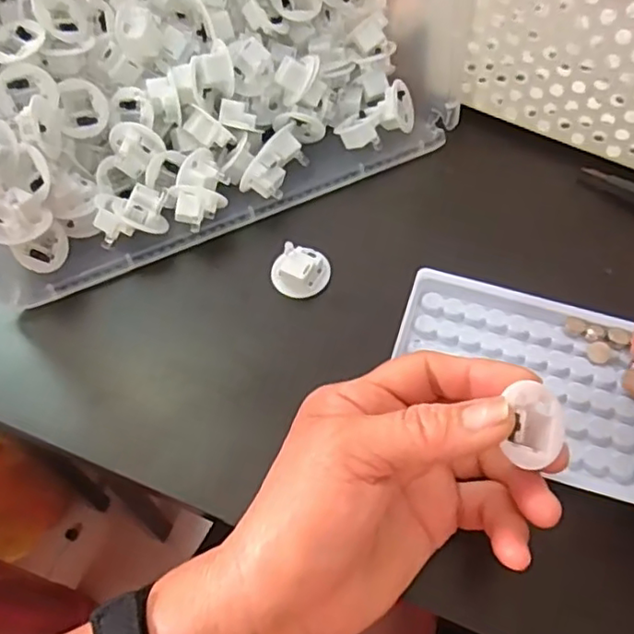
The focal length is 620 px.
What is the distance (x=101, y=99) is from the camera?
368mm

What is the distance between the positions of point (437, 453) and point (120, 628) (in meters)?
0.136

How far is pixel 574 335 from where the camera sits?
32.3cm

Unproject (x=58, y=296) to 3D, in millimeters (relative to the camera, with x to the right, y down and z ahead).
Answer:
(-145, -12, 347)

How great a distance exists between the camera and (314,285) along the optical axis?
0.347 m

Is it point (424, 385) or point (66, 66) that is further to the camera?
point (66, 66)

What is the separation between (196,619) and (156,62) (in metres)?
0.319

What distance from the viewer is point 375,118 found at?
1.277 ft

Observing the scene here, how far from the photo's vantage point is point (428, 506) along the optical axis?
258mm

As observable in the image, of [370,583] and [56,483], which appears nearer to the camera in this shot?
[370,583]

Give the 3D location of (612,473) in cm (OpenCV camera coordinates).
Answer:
(13.8, 7.3, 28.7)

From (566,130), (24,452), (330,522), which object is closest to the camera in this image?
(330,522)

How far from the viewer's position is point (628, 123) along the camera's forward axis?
0.364m

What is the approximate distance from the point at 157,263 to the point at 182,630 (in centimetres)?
20.8

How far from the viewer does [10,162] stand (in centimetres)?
33.2

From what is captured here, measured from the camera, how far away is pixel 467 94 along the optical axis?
411mm

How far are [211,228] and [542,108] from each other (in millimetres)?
221

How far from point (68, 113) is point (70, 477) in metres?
0.711

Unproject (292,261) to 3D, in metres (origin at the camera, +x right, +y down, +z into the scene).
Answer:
(-0.013, -0.031, 0.340)

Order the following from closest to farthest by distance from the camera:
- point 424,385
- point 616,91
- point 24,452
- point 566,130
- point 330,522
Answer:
point 330,522, point 424,385, point 616,91, point 566,130, point 24,452

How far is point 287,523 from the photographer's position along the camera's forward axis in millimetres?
223

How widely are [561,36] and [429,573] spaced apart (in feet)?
0.969

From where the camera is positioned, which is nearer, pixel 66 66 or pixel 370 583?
pixel 370 583
